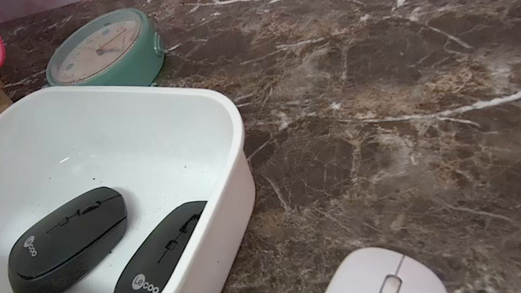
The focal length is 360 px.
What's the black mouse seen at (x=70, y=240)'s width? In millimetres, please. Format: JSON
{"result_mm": 51}

